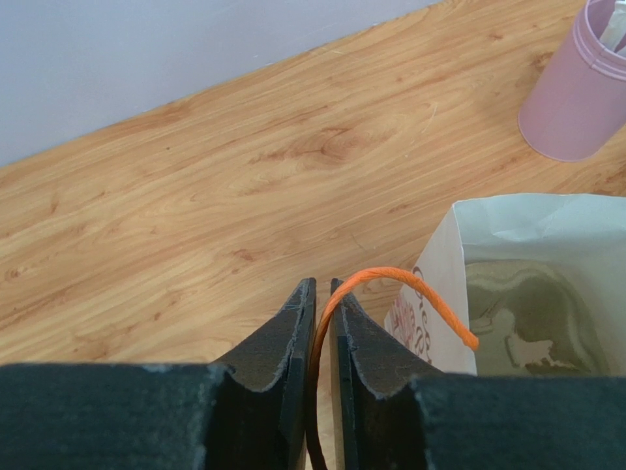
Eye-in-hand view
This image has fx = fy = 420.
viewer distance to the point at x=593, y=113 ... 414 mm
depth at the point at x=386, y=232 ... 477 mm
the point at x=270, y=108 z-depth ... 547 mm
